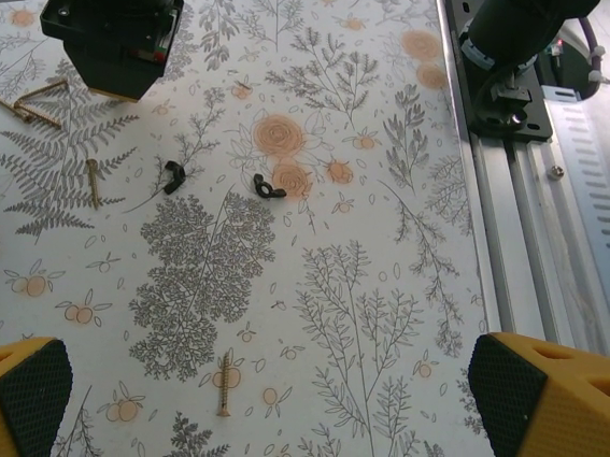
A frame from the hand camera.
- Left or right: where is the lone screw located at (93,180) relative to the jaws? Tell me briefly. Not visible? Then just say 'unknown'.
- Compared with the jaws, the lone screw located at (93,180) is off to the left.
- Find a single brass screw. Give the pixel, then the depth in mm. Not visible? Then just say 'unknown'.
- (225,384), 243 millimeters
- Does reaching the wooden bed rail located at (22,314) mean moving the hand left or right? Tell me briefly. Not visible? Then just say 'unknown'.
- unknown
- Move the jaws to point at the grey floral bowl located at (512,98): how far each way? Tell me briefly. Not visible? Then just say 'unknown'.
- unknown
